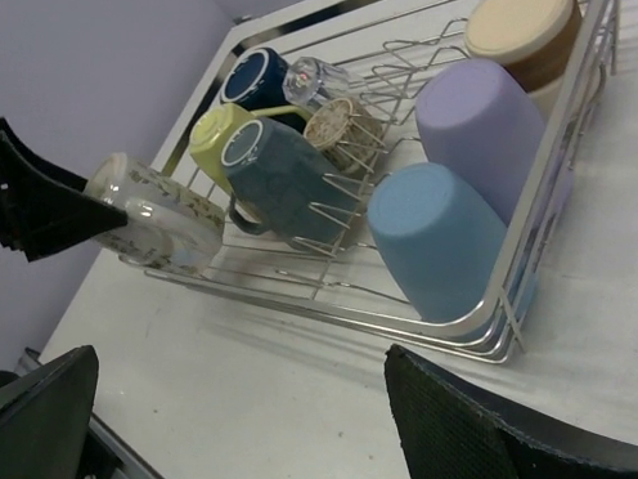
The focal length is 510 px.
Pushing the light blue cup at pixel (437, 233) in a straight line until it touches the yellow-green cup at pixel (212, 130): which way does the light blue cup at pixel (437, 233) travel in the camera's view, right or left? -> left
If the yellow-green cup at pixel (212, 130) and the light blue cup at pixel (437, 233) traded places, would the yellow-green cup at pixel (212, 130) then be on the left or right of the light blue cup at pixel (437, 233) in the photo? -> right
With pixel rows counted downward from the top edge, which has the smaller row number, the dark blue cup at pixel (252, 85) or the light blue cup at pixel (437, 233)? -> the dark blue cup
